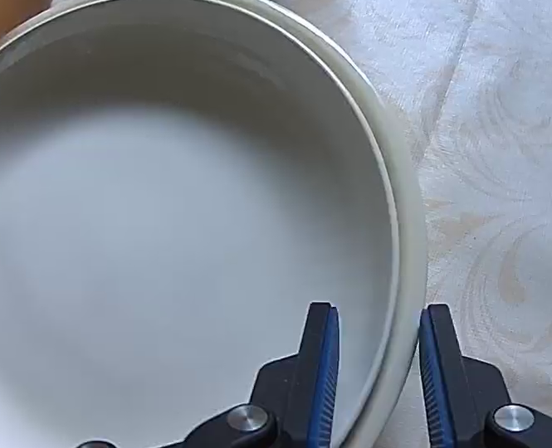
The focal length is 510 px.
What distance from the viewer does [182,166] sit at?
0.17m

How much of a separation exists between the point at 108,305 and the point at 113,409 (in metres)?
0.03

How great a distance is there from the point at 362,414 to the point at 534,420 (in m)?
0.05

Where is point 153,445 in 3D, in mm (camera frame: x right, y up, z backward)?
(-37, -64, -136)

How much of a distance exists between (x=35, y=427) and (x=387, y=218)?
0.13 m

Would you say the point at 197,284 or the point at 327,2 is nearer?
the point at 197,284

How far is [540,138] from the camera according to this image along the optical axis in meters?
0.17

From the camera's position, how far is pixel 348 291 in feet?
0.43

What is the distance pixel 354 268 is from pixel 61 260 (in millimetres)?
99

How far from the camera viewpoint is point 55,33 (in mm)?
165

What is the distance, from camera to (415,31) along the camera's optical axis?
0.19 metres

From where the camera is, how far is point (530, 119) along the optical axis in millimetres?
171

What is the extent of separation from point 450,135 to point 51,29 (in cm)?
15.1

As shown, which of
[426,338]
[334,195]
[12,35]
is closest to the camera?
[426,338]

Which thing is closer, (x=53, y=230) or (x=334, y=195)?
(x=334, y=195)

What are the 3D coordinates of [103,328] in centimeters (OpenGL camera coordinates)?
(-5.6, -3.3, -15.5)

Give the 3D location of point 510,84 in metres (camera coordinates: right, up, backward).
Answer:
(0.090, 0.054, -0.177)

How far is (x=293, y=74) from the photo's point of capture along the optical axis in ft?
0.48

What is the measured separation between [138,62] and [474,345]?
0.482ft

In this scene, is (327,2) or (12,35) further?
(327,2)

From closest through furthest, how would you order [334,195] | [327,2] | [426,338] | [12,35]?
1. [426,338]
2. [334,195]
3. [12,35]
4. [327,2]

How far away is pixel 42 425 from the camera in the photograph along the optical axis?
5.61 inches

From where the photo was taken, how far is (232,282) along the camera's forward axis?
0.484 feet
